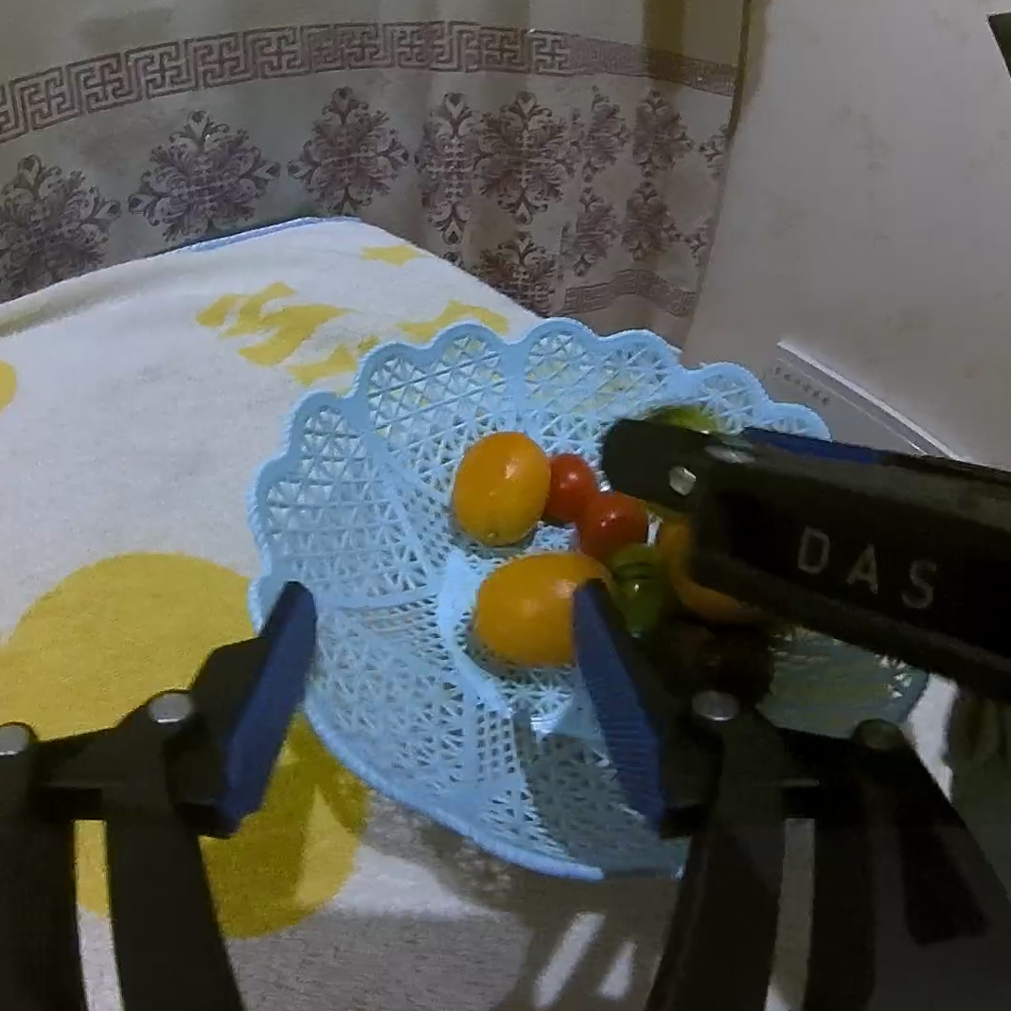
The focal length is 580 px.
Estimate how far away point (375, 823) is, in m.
0.144
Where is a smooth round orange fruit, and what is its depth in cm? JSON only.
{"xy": [499, 491], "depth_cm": 20.4}
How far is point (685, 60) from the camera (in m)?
0.701
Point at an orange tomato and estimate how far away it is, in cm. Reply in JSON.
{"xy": [694, 603], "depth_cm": 15.7}
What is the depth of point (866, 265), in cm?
68.2
